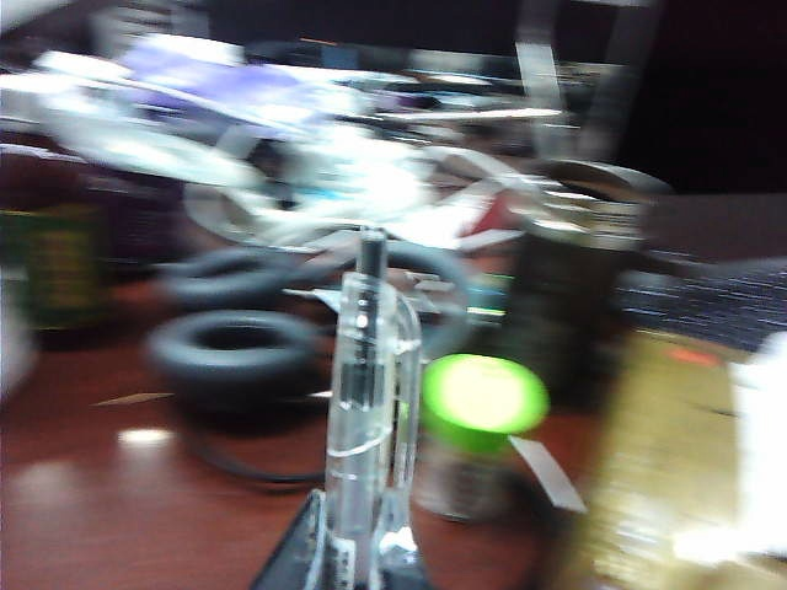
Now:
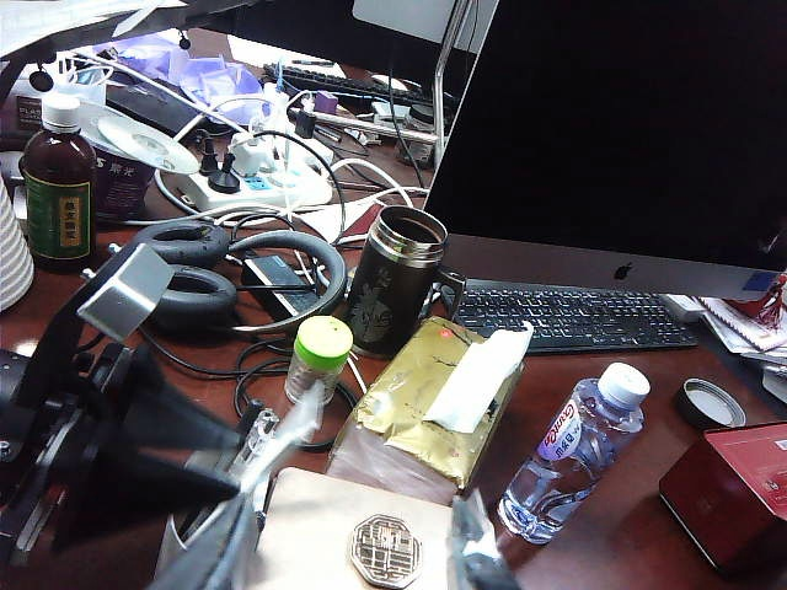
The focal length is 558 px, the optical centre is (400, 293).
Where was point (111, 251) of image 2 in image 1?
[132, 307]
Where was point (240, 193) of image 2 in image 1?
[298, 208]
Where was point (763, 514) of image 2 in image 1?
out of view
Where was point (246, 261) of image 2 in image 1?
[316, 292]
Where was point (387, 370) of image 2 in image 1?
[616, 442]
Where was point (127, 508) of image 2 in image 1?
out of view
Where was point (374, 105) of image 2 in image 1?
[441, 98]
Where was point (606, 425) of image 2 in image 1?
out of view
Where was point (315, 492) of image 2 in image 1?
out of view
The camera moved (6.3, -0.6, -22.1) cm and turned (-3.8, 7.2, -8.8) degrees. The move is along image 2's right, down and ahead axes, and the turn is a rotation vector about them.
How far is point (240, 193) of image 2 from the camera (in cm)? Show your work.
In image 1: (298, 208)
Lens distortion: small
Corrected for the turn = (298, 208) rotated by (3.8, -7.2, 8.8) degrees = (240, 146)
Parallax in y = 146 - 193 = -47 px
Pixels from centre = 146 - 293 = -147 px
Depth = (focal length * move down - pixels from centre * move ahead) / parallax = (558 * (-0.6) - (-147) * (-22.1)) / (-47) = (-334.8 - 3248.7) / (-47) = -3583.5 / (-47) = 76.2 cm
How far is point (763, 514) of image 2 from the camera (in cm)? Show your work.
In image 1: out of view, so can't triangulate
Depth by eye: about 48.3 cm
